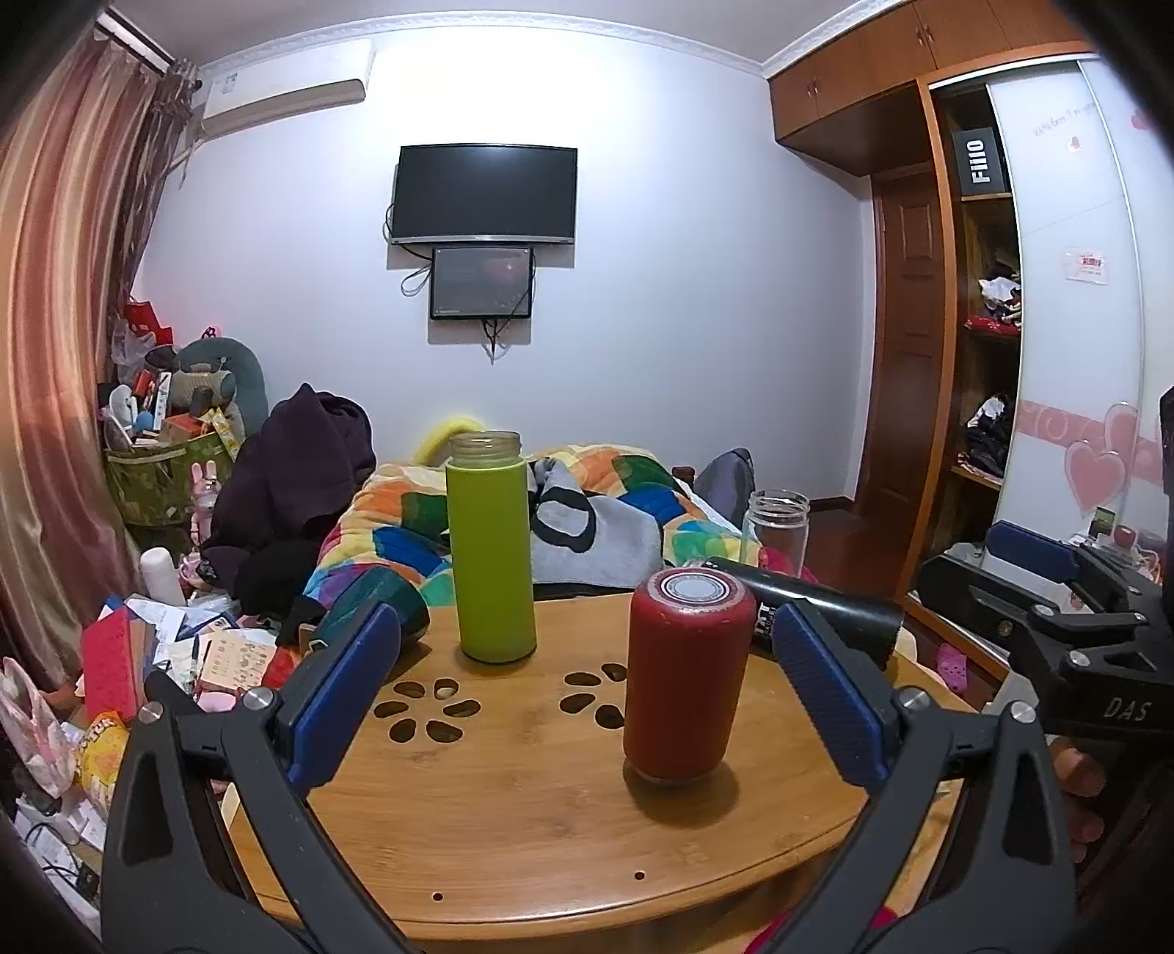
Estimate, in the real 3D scene, the distance from the round bamboo table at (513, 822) to the red cup at (687, 675). Give it in cm. Digits only.
13.1
What would you say the width of the green cup at (489, 546) is in cm? Digits only.
6.1
How far is it from the colourful quilt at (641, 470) over to the green cup at (489, 546) in cm? Digits only.
79.0
